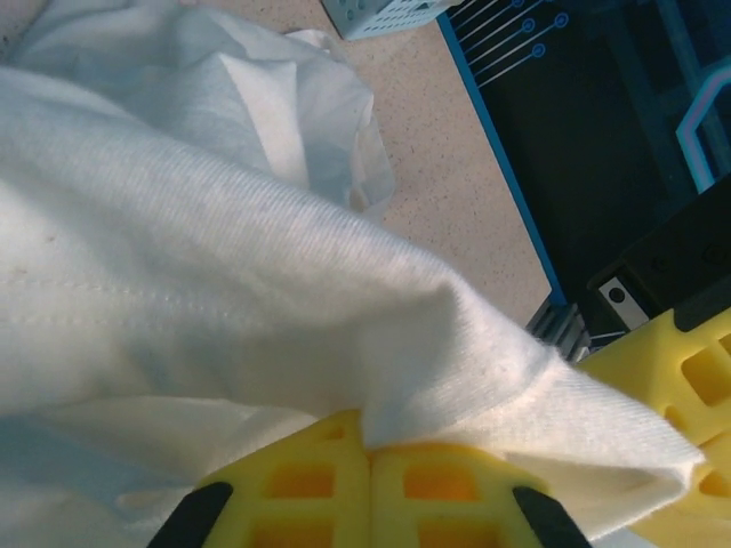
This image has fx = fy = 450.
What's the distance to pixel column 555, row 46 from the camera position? 59.5 cm.
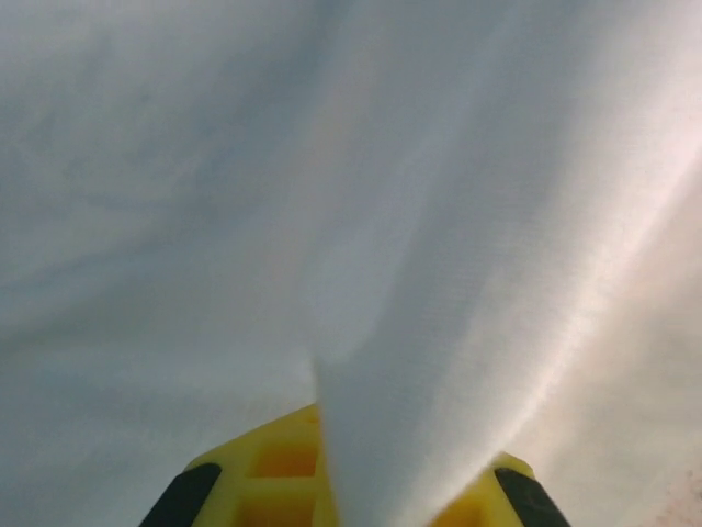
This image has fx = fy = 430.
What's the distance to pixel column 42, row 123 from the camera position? 14.4 cm.
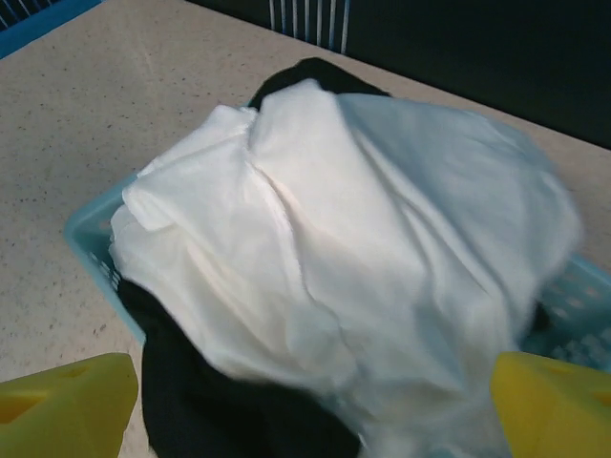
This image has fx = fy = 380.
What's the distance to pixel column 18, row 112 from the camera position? 42.2 cm.
